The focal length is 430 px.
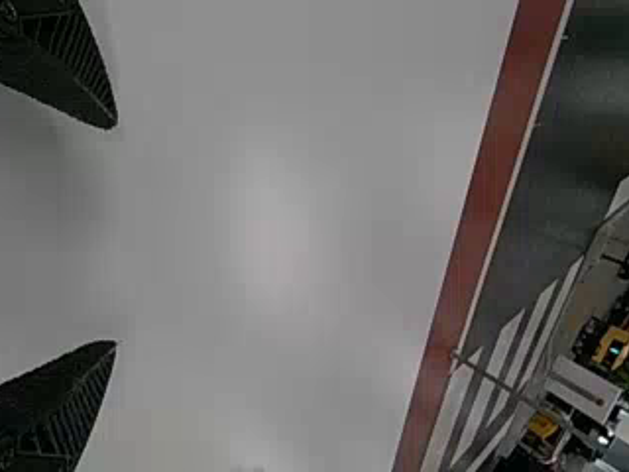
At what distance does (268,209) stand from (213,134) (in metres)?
0.071

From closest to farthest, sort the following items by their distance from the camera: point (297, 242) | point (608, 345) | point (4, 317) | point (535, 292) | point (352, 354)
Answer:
point (4, 317) < point (297, 242) < point (352, 354) < point (535, 292) < point (608, 345)

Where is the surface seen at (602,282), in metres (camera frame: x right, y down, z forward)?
(4.640, 0.748, 7.170)

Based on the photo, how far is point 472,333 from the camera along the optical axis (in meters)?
3.636

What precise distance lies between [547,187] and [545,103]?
94.9 cm

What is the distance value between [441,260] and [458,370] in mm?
3773

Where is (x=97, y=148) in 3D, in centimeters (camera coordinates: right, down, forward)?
(-10.8, -4.3, 20.3)

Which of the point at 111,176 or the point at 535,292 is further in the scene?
the point at 535,292

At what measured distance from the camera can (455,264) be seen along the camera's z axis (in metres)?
2.879

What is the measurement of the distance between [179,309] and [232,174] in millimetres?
96

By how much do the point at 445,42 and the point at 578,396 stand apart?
7.465m

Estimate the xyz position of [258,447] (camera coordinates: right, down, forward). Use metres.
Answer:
(-0.055, 0.206, 0.411)

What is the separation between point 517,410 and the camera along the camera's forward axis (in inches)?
278.49

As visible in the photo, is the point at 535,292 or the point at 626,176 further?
the point at 626,176

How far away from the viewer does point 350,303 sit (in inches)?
16.46

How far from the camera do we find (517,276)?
395.4 centimetres

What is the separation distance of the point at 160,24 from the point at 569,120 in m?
3.733

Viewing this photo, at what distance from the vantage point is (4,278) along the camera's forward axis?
19.5 centimetres

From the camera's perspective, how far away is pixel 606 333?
746.1cm

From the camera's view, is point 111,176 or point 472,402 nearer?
point 111,176

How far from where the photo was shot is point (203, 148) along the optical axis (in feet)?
0.799

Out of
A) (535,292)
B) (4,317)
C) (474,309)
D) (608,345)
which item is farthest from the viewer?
(608,345)

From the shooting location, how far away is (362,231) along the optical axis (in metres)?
0.384
